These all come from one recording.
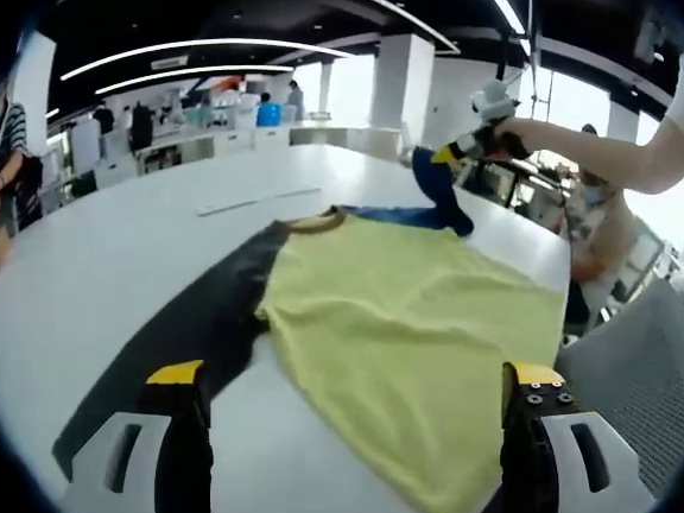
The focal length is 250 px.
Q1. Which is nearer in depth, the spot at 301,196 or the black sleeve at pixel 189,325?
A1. the black sleeve at pixel 189,325

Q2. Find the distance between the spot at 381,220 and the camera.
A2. about 17.8 inches

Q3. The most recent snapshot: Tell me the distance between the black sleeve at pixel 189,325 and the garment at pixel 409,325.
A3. about 9.0 inches

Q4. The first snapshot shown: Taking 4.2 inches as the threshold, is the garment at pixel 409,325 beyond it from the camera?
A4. yes

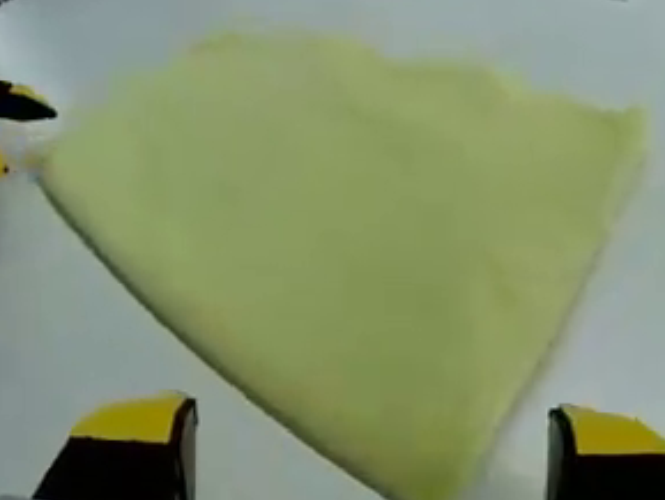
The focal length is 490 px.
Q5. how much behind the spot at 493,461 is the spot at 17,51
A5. about 20.3 inches

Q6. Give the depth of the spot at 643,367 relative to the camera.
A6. about 5.7 inches

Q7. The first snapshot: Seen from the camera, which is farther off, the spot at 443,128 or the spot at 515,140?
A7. the spot at 443,128

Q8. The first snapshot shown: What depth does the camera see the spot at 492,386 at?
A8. about 7.3 inches

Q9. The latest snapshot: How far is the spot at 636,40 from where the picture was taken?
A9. about 11.2 inches

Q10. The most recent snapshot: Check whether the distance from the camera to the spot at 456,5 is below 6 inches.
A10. no

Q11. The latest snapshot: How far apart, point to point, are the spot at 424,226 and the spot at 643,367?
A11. about 4.4 inches

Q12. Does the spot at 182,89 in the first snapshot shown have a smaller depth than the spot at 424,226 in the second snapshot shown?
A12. no

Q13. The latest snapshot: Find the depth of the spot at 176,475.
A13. about 3.2 inches

